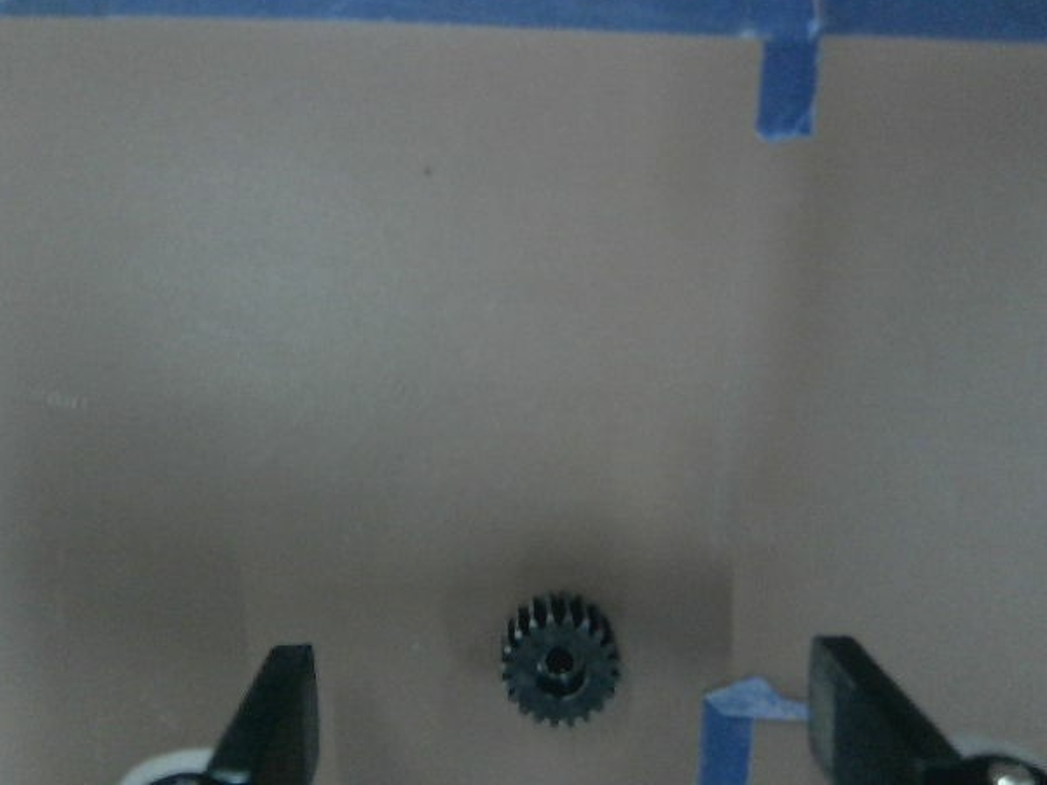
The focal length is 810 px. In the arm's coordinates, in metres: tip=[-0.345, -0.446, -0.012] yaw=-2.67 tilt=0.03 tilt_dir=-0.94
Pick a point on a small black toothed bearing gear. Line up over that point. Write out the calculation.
Small black toothed bearing gear: pixel (561, 655)
Going straight down, the gripper lands at: (556, 659)
Gap right in the image ~ 0.000 m
Gap up in the image ~ 0.005 m
Image right, in the arm's axes = (cos(yaw), sin(yaw)) = (cos(-2.67), sin(-2.67)) = (-0.891, -0.454)
Image up, in the arm's axes = (-sin(yaw), cos(yaw)) = (0.454, -0.891)
Move = gap right * image right + gap up * image up = 0.000 * (-0.891, -0.454) + 0.005 * (0.454, -0.891) = (0.002, -0.004) m
Target = tip + move = (-0.345, -0.446) + (0.002, -0.004) = (-0.343, -0.450) m
Length of the move = sqrt(0.002**2 + (-0.004)**2) = 0.004 m
Lined up before moving (within 0.02 m)? 0.004 < 0.02, so yes
